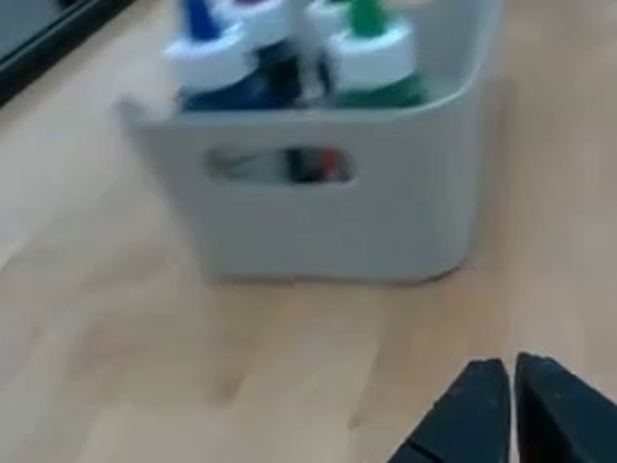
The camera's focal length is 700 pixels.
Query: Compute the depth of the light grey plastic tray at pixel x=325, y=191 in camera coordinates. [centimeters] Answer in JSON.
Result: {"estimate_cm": 25.7}
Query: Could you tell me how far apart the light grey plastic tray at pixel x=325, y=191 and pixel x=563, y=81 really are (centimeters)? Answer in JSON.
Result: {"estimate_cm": 21.8}
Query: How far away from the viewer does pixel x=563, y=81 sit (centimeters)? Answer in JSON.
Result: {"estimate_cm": 40.2}
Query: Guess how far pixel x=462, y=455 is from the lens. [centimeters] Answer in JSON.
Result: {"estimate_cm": 7.0}
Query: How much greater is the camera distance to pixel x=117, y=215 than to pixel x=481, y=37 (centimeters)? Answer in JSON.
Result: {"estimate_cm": 10.3}
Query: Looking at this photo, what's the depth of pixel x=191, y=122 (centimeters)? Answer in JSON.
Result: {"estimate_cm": 25.2}
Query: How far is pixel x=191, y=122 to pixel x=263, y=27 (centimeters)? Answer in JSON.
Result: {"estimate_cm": 5.8}
